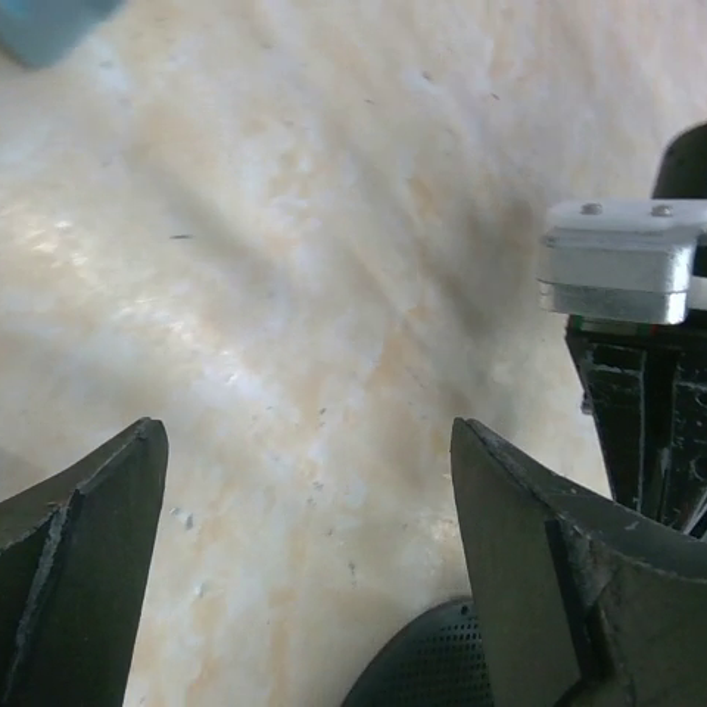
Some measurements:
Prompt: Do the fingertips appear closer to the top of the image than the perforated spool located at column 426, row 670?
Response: yes

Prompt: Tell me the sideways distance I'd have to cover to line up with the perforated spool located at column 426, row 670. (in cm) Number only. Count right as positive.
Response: +5.1

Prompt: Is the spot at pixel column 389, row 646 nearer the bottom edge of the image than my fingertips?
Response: yes

